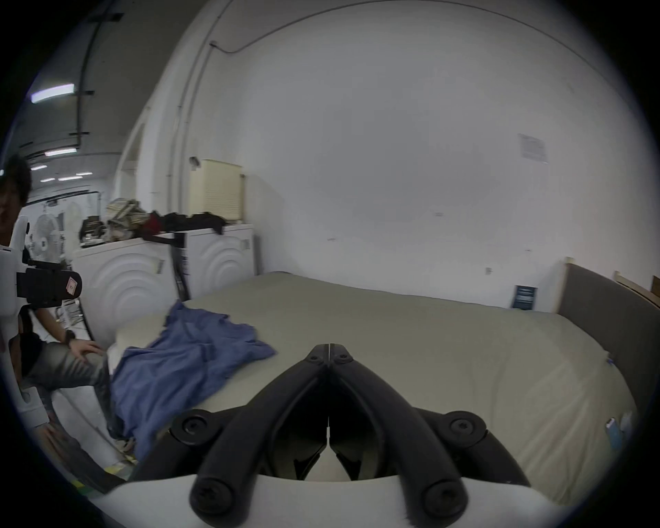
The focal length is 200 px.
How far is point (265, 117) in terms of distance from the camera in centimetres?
130.4

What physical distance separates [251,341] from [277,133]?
1491 millimetres

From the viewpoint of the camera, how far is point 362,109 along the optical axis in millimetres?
1003

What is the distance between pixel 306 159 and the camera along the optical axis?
1239mm

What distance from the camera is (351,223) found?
1.193 m

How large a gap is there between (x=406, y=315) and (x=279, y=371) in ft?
1.897

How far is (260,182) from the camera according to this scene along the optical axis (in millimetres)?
1436

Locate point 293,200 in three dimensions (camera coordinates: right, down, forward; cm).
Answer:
(-26.7, -45.8, 134.0)

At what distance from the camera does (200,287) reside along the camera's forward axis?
3.284ft

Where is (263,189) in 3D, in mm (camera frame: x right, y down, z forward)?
(-530, -594, 1433)

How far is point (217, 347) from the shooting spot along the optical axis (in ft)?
1.704

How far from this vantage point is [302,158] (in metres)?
1.248

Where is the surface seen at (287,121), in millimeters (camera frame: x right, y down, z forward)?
(-335, -1116, 1236)

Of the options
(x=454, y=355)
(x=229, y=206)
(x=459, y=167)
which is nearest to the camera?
(x=454, y=355)

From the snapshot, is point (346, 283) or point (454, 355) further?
point (346, 283)

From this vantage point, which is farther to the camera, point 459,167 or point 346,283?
point 346,283

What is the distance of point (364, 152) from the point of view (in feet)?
3.505

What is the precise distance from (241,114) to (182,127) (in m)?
0.647

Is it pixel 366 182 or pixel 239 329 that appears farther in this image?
pixel 366 182

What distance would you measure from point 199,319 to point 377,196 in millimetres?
1112

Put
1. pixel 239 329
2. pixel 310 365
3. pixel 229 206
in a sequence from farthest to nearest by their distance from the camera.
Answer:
1. pixel 229 206
2. pixel 239 329
3. pixel 310 365

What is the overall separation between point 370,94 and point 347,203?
0.792 m

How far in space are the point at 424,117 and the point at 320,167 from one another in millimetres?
749
